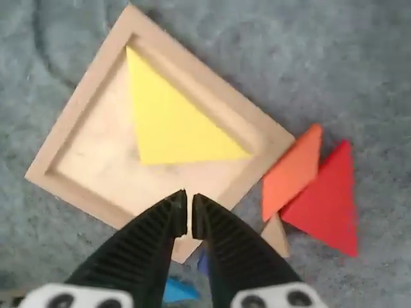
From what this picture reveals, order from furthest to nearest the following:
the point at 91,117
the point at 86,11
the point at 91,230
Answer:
the point at 91,230
the point at 91,117
the point at 86,11

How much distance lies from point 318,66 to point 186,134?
8.8 cm

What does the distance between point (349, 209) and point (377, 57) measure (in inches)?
4.03

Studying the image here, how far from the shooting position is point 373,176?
0.666 feet

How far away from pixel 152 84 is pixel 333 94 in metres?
0.111

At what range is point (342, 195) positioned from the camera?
201mm

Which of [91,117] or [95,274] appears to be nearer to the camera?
[95,274]

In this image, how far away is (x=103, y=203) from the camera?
0.651ft

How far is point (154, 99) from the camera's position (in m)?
0.169

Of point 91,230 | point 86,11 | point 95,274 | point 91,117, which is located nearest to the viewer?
point 95,274

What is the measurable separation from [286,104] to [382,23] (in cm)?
6.8

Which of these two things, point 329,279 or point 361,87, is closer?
point 361,87

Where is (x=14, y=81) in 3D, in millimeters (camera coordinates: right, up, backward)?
(-110, 40, -172)

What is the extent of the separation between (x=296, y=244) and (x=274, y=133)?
96mm

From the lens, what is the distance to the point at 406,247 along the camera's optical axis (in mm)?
226

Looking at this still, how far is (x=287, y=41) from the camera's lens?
0.168 m

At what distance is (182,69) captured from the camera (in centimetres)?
16.4

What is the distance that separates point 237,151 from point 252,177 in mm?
22

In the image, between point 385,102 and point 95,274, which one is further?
point 385,102

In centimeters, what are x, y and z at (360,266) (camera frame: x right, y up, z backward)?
(12.6, -9.2, -23.3)

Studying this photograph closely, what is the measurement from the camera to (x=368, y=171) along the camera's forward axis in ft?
0.660

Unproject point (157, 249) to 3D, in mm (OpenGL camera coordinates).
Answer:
(-14, -32, -93)

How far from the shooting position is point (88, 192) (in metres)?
0.196
